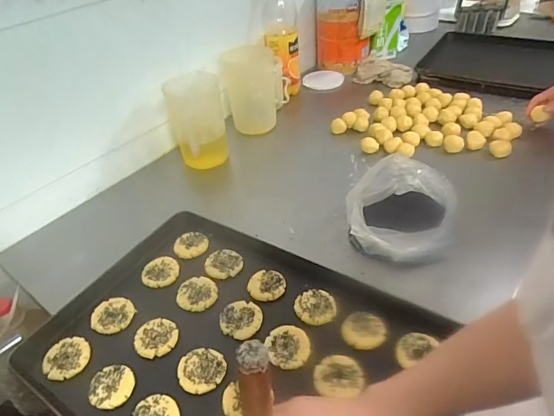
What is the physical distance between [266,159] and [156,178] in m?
0.305

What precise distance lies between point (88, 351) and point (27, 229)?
37.3cm

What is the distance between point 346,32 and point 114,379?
1170 millimetres

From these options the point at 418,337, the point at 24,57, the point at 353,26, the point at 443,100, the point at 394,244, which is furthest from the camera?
the point at 353,26

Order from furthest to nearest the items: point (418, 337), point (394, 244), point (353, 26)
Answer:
point (353, 26), point (394, 244), point (418, 337)

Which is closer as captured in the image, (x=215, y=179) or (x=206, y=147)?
(x=206, y=147)

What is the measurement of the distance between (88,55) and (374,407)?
2.941 ft

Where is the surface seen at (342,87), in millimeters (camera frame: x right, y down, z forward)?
(208, -383, 1314)

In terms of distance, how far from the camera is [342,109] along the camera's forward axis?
1.313 metres

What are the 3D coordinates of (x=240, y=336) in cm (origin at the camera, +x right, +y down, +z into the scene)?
(-5.5, 19.5, 62.8)

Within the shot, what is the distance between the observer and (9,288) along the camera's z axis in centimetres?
87.4

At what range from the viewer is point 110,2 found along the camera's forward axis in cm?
86.4

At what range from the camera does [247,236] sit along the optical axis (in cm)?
78.6

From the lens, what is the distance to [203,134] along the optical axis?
930mm

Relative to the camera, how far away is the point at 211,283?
28.26 inches

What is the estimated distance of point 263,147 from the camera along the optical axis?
1.175 m

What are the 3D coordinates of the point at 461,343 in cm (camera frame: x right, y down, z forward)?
(16.6, 12.1, 37.0)

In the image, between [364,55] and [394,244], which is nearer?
[394,244]

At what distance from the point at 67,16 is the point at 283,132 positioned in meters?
0.629

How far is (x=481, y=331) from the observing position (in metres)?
0.368

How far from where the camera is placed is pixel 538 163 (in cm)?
94.9

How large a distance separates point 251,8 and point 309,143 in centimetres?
41.8

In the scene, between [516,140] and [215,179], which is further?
[215,179]
